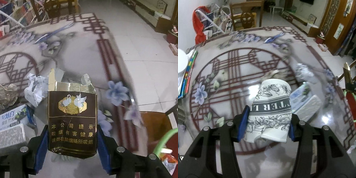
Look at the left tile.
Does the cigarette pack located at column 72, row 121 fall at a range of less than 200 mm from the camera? Yes
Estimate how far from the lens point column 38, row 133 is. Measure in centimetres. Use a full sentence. The distance between the lens and point column 38, row 133 is 21.6 cm.
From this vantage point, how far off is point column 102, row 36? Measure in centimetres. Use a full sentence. The estimated depth of point column 102, row 36 from the camera is 38.4 cm.
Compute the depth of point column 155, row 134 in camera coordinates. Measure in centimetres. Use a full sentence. The camera sees point column 155, row 134 at a depth of 50.1 cm.
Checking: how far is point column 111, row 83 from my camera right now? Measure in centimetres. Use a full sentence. In camera coordinates, point column 111, row 83 has a depth of 27.7 cm.
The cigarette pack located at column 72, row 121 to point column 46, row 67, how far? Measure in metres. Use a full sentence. The direct distance between the cigarette pack located at column 72, row 121 and point column 46, row 67 works out to 0.256 m.
